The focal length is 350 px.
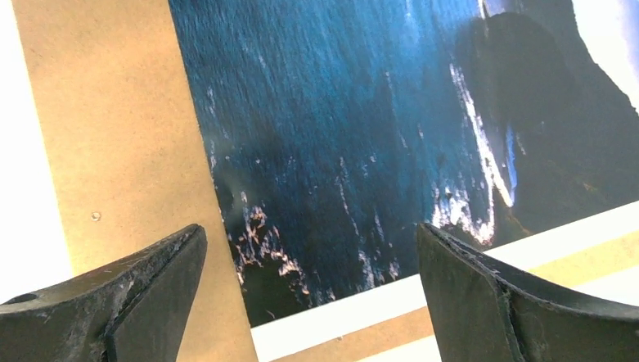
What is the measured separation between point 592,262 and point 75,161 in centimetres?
27.9

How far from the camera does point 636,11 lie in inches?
8.66

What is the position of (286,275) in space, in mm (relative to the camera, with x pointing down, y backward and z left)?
(45, -169, 16)

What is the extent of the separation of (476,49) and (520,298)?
0.533 feet

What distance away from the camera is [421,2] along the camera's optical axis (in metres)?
0.19

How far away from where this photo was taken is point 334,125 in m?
0.18

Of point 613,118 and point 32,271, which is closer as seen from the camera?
point 32,271

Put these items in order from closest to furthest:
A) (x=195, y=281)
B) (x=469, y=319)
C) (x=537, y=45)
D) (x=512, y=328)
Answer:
(x=512, y=328) < (x=469, y=319) < (x=195, y=281) < (x=537, y=45)

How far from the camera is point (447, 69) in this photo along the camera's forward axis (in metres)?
0.19

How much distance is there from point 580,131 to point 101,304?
0.814 ft

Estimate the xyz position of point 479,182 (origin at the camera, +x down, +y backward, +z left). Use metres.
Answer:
(0.001, -0.193, -0.087)

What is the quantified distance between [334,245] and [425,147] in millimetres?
71

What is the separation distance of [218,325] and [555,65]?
0.767 feet

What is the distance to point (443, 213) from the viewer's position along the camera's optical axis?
0.616ft

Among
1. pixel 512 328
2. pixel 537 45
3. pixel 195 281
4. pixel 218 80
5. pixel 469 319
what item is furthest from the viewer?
pixel 537 45

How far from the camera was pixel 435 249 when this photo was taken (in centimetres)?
12.6

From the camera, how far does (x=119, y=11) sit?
0.525 feet

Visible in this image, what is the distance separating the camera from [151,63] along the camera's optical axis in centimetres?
16.2

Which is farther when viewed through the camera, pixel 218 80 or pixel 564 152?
pixel 564 152

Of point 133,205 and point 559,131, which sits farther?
point 559,131

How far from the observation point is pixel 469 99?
0.19m

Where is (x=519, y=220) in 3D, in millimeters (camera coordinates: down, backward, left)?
(22, -197, -113)

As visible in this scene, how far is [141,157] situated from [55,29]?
67 millimetres
